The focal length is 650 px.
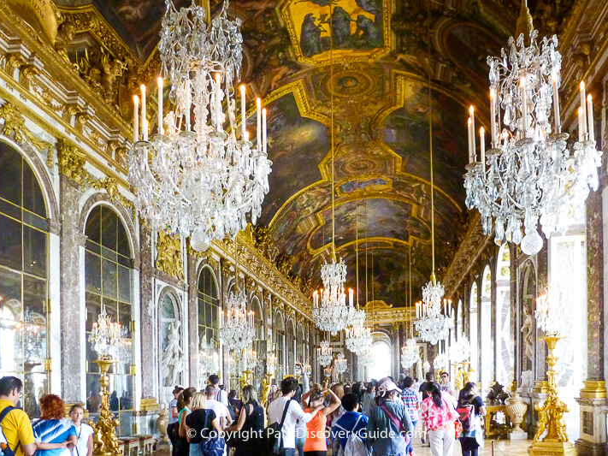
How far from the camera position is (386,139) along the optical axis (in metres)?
22.1

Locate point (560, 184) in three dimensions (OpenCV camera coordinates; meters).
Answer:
(2.44, -0.41, 6.21)

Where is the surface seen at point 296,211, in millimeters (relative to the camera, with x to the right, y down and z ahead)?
(-320, -676, 27221)

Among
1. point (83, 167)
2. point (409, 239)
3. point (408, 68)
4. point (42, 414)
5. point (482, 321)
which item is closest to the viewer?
point (42, 414)

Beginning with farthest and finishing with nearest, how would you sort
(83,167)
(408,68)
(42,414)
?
(408,68) > (83,167) > (42,414)

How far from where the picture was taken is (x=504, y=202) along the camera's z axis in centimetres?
609

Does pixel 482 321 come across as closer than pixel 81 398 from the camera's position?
No

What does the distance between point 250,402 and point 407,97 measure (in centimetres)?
1290

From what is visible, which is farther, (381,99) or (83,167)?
(381,99)

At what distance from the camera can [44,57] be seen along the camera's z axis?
30.8 ft

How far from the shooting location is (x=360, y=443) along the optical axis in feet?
24.4

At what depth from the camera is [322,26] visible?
1533 centimetres

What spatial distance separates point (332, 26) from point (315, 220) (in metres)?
15.2

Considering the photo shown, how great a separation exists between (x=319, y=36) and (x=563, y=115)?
6.76 metres

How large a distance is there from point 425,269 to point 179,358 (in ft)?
91.6

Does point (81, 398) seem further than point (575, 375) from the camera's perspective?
No

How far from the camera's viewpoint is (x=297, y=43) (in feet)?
51.5

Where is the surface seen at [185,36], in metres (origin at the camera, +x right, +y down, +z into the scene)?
(-1.25, -2.01, 6.87)

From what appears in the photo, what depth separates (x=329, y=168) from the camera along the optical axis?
24246mm

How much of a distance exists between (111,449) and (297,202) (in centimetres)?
1728

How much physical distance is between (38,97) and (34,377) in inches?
159

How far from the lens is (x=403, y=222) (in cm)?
3345

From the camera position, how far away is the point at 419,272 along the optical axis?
4281 centimetres
